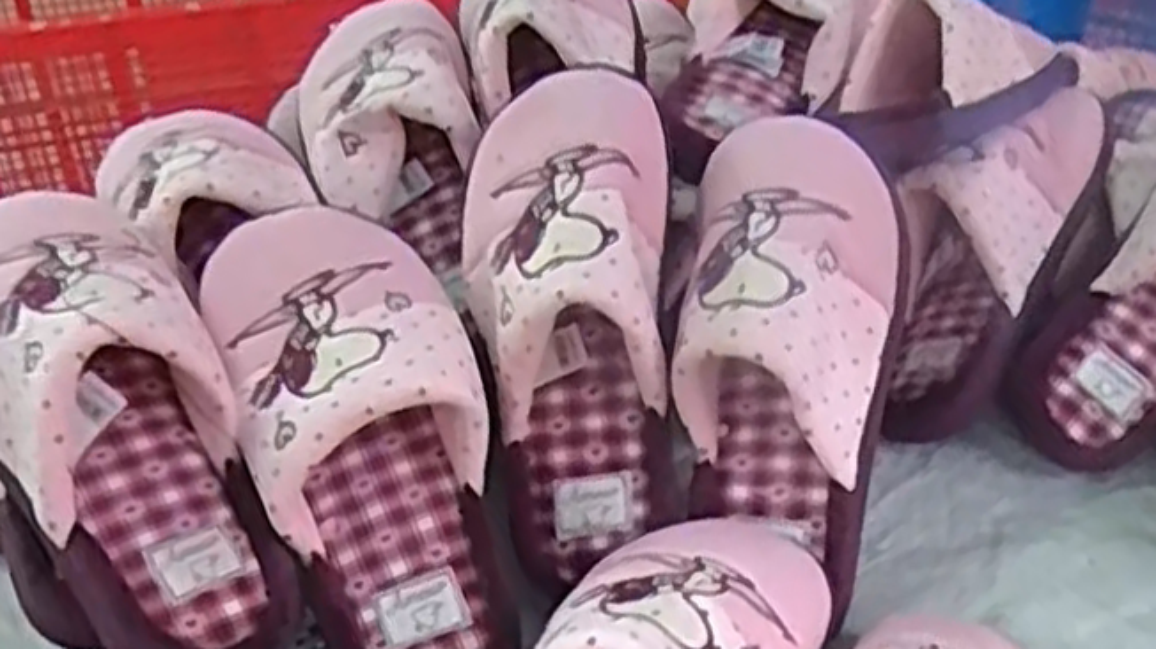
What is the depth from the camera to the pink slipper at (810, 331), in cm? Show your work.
Edge pixels: (768, 117), (834, 631)
Actual size across the line of sight: about 23.2 cm
Size in pixels = sqrt((834 - 768)^2 + (631 - 117)^2) = 518 px
Focal length: about 1170 px
Depth = focal length * actual size / size in pixels = 1170 * 23.2 / 518 = 52.4 cm
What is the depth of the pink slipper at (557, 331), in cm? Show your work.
Edge pixels: (557, 71), (574, 585)
Actual size across the line of sight: about 23.5 cm
Size in pixels = sqrt((574 - 557)^2 + (585 - 71)^2) = 514 px
Depth = focal length * actual size / size in pixels = 1170 * 23.5 / 514 = 53.5 cm
